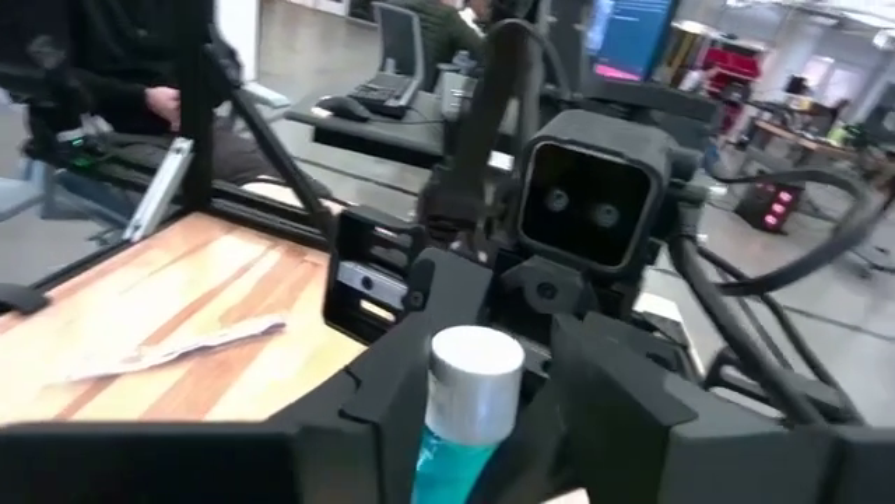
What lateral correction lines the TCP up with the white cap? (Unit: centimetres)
left by 0.4 cm
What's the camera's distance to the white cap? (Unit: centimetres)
10.5 cm
